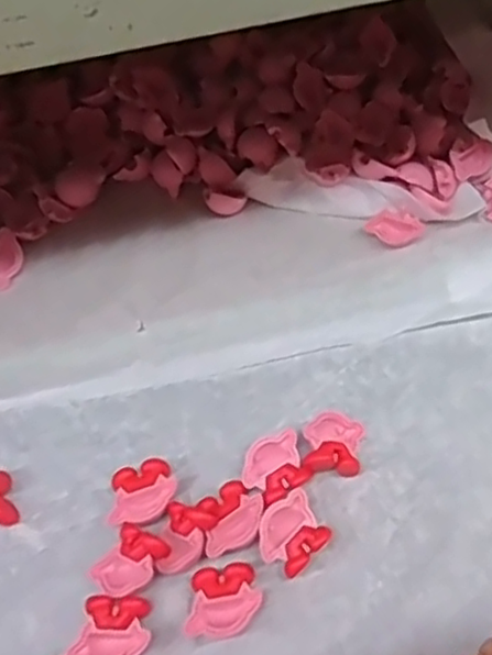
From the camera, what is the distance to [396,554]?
0.380 metres

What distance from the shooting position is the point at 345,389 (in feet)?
1.411

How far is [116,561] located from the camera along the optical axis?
1.287ft

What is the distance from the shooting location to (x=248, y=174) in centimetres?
47.8

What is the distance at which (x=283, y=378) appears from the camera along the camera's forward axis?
17.25 inches

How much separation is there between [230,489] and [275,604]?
6.3cm

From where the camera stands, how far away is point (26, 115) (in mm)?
523

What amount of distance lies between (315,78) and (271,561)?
0.314 meters

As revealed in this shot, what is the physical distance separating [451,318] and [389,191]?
3.68 inches

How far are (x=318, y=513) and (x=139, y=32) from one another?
26.5 cm

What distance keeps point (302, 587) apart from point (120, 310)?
0.199m

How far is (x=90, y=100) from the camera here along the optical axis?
51.0 cm

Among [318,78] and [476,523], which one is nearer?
[476,523]

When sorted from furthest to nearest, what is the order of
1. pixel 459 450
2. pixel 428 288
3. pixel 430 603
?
pixel 428 288
pixel 459 450
pixel 430 603

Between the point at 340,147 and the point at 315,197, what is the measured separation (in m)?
0.038

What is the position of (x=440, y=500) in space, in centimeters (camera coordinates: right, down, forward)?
(10.8, 9.5, 38.9)

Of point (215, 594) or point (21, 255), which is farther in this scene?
point (21, 255)

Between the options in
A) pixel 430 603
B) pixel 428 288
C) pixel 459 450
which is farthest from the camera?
pixel 428 288

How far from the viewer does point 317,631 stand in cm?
36.5

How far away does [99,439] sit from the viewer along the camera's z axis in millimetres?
437

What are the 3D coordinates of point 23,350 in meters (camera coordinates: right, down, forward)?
(-0.137, 0.013, 0.462)

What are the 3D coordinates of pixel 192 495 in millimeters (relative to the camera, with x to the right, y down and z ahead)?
(-28, 92, 407)

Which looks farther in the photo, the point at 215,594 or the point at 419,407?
the point at 419,407
